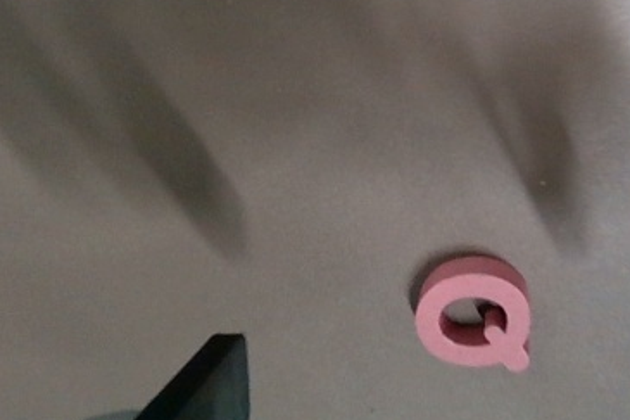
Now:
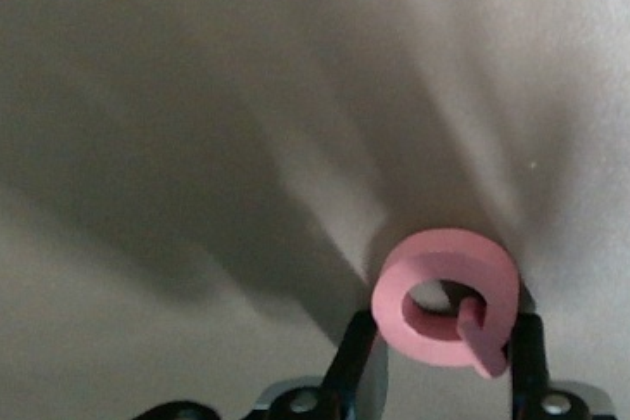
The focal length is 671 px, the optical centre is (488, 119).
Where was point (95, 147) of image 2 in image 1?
[190, 174]
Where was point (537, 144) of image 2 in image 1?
[545, 166]
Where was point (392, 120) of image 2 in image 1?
[428, 149]
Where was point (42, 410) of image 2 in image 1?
[136, 391]
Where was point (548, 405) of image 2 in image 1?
on the gripper
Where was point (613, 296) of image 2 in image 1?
[610, 290]
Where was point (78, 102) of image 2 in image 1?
[178, 139]
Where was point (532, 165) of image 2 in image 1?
[541, 183]
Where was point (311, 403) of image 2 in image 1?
on the gripper
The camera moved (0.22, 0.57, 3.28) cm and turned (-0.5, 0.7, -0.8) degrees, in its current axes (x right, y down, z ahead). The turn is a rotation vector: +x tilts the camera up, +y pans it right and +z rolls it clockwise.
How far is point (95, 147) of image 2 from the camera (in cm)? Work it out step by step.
Match in image 1: (190, 174)
Lens distortion: small
Corrected for the turn = (190, 174) rotated by (0.5, -0.7, 0.8) degrees = (180, 164)
Shift in x = 180 − 95 = 85 px
Pixels from centre = 180 − 488 = -308 px
Depth = (focal length × move right − pixels from centre × move ahead) ÷ shift = (671 × 0.22 − (-308) × 3.28) ÷ 85 = (147.62 − (-1010.24)) ÷ 85 = 1157.86 ÷ 85 = 13.6 cm
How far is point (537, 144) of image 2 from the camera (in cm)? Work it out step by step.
Match in image 1: (545, 166)
Lens distortion: small
Corrected for the turn = (545, 166) rotated by (0.5, -0.7, 0.8) degrees = (536, 161)
Shift in y = 161 − 144 = 17 px
Pixels from centre = 161 − 119 = 42 px
Depth = (focal length × move down − pixels from centre × move ahead) ÷ shift = (671 × 0.57 − 42 × 3.28) ÷ 17 = (382.47 − 137.76) ÷ 17 = 244.71 ÷ 17 = 14.4 cm
